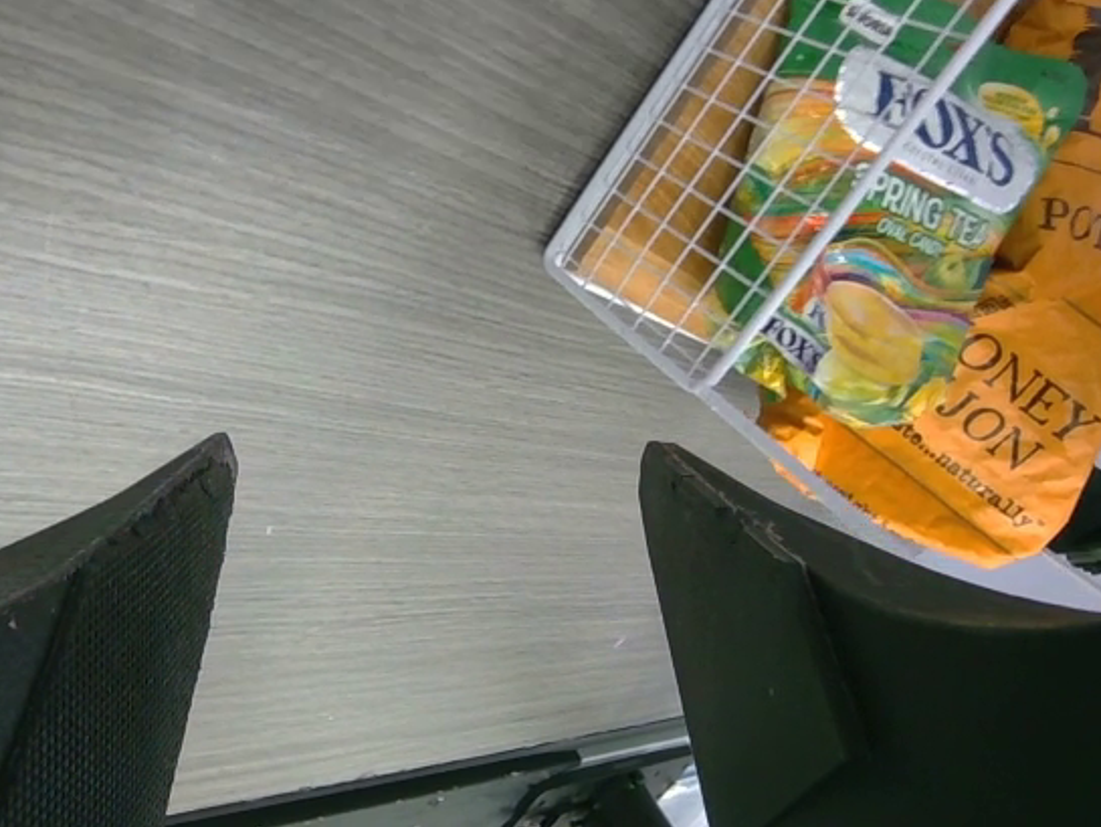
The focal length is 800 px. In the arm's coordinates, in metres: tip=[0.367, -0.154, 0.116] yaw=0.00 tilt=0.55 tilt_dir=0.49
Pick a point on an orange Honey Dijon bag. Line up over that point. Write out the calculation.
Orange Honey Dijon bag: pixel (978, 478)
Where the gripper would land: (273, 228)
Offset right in the image ≈ 0.230 m
Offset up in the image ≈ -0.115 m
Image right, in the arm's axes = (cos(yaw), sin(yaw)) = (cos(0.00), sin(0.00)) = (1.000, 0.000)
Image up, in the arm's axes = (-sin(yaw), cos(yaw)) = (0.000, 1.000)
Move = offset right · image right + offset up · image up = 0.230 · (1.000, 0.000) + (-0.115) · (0.000, 1.000) = (0.230, -0.115) m
Target = tip + move = (0.367, -0.154) + (0.230, -0.115) = (0.597, -0.269) m
Distance to move = √(0.230² + (-0.115)²) = 0.257 m
Lined up before moving (within 0.02 m)? 0.257 ≥ 0.02, so no
